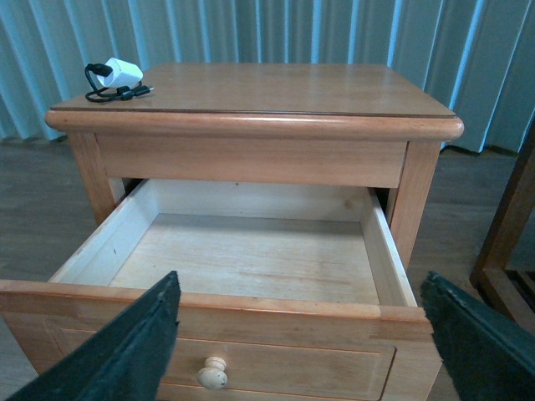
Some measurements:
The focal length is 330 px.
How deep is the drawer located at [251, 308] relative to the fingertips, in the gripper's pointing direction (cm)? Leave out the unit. 10.4
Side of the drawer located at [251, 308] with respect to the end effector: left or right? left
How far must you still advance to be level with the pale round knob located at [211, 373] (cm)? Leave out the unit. 9.0
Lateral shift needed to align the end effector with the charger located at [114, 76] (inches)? left by 7.9
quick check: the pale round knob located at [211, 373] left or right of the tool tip left
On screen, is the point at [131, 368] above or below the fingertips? below
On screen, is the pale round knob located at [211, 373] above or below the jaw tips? below
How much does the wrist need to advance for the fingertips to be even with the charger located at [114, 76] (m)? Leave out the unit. 0.360
